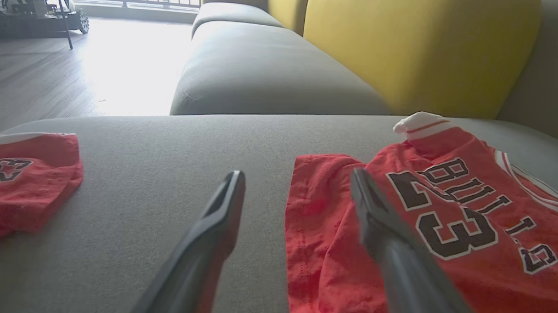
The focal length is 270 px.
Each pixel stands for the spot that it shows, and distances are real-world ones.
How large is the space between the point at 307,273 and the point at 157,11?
3.585 meters

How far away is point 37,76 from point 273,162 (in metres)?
1.767

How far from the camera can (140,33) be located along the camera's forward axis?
2470 mm

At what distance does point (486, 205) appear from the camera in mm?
287

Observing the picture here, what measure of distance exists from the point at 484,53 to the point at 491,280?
2.040 ft

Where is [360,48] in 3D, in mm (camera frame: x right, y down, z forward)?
(282, -376, 894)

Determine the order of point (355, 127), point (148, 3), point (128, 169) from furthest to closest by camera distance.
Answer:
point (148, 3), point (355, 127), point (128, 169)

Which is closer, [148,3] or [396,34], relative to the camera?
[396,34]

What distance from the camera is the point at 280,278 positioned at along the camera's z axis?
0.710 ft

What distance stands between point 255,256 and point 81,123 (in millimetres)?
348

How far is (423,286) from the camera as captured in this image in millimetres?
62

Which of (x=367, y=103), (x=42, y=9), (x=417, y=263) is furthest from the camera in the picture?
(x=42, y=9)

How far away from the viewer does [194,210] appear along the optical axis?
26.3 cm

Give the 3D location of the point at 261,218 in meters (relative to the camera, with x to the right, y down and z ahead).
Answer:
(-0.016, 0.059, 0.260)

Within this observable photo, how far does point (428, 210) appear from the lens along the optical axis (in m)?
0.249

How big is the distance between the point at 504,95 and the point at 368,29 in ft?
1.459

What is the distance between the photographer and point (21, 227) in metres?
0.222

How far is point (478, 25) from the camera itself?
1.867ft

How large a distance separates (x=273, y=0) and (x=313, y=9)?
101.4 centimetres

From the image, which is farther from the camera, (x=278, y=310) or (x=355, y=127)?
(x=355, y=127)

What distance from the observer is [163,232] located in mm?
243

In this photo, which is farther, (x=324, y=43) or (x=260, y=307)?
(x=324, y=43)

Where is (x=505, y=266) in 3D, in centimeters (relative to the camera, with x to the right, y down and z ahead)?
(19.5, 9.6, 22.2)
